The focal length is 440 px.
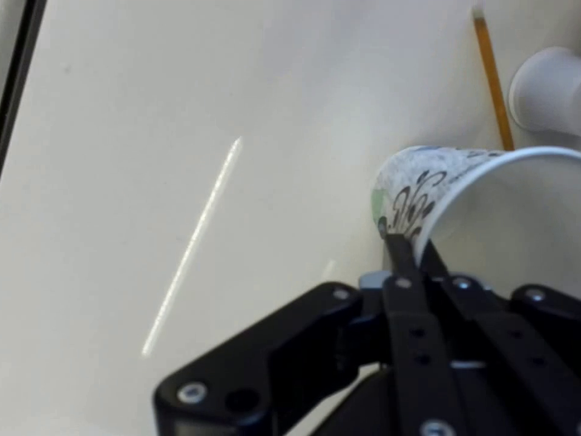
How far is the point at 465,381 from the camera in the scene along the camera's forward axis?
0.088m

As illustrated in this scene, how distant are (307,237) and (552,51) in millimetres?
181

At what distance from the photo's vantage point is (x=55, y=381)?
311mm

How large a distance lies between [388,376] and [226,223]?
0.656ft

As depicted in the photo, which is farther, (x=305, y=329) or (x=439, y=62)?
(x=439, y=62)

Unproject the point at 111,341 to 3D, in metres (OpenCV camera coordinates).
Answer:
(-0.117, 0.081, 0.302)

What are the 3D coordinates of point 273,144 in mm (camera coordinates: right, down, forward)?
(-9, -42, 258)

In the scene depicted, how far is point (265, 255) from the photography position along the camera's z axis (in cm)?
28.7

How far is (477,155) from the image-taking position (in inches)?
6.65

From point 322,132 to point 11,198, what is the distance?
0.176m

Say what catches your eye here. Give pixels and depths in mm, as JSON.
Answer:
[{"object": "small white container", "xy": [569, 90], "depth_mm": 213}, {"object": "thin wooden stick", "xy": [494, 85], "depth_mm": 253}, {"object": "cup", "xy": [426, 193], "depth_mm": 170}]

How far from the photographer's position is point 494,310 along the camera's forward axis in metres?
0.107

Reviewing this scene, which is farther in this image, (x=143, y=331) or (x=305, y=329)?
(x=143, y=331)

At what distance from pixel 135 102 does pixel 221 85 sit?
4.6 cm

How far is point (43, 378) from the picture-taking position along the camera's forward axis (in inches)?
12.16

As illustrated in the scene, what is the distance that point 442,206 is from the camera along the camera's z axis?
5.84 inches

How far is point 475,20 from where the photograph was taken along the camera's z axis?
0.240 m
